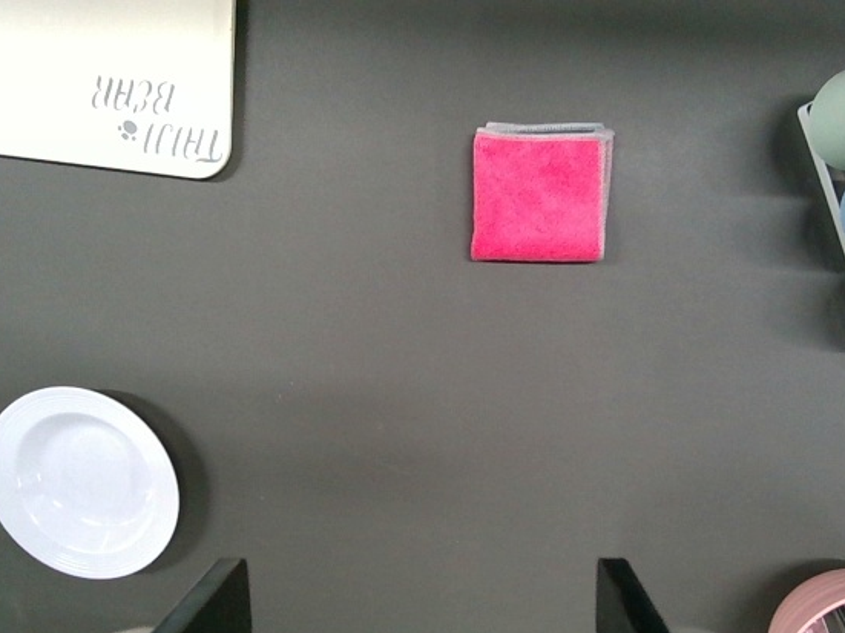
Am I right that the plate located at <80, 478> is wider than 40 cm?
No.
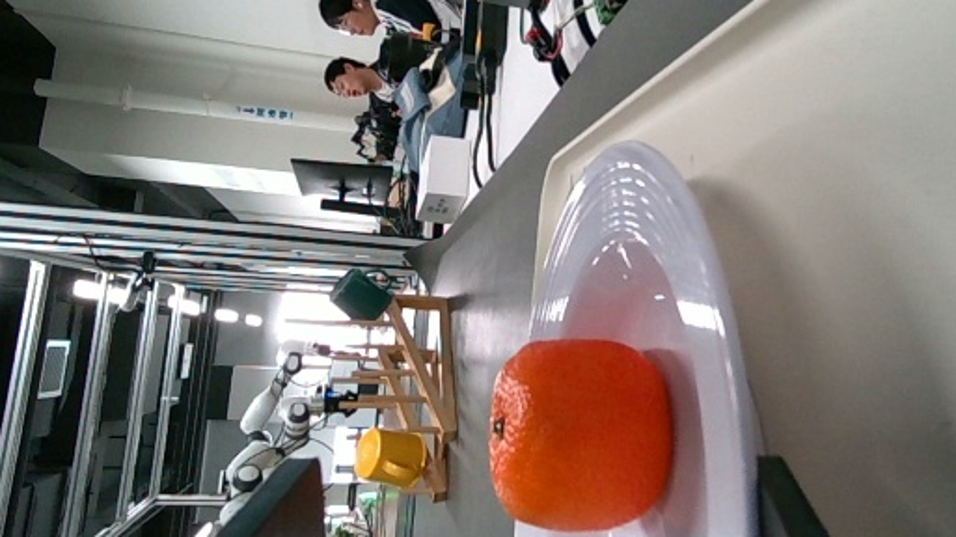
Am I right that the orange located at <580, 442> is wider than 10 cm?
No.
